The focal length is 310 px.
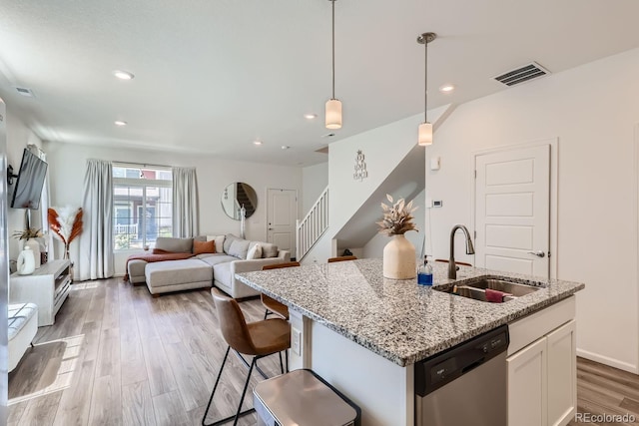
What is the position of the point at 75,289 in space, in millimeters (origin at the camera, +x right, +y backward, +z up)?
(-4147, -5246, -1306)

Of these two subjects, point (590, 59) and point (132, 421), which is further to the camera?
point (590, 59)

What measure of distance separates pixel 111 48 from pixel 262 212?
5789 mm

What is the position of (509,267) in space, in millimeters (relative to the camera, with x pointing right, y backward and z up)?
(2030, -3297, -586)

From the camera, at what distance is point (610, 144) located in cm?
264

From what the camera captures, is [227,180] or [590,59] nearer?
[590,59]

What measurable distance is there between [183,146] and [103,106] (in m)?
2.27

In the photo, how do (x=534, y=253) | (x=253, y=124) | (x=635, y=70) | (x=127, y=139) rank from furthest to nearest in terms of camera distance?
1. (x=127, y=139)
2. (x=253, y=124)
3. (x=534, y=253)
4. (x=635, y=70)

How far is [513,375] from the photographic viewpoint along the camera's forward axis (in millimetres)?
1363

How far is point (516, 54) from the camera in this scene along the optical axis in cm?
257

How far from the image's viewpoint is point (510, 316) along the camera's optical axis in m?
1.29

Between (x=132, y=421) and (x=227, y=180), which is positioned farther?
(x=227, y=180)

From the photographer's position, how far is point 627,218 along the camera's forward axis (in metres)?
2.55

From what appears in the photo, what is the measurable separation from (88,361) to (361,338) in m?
2.92

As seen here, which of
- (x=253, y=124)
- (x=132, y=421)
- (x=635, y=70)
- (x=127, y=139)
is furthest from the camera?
(x=127, y=139)

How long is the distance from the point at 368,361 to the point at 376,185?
378cm

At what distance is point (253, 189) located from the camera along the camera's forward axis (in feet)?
26.1

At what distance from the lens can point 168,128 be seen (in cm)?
475

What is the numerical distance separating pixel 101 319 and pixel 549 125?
17.9ft

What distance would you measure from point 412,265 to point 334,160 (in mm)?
3894

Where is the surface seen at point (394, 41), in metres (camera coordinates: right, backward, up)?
(0.58, -2.37, 1.32)

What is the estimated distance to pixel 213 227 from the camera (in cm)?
738

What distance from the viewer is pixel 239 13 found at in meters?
2.04
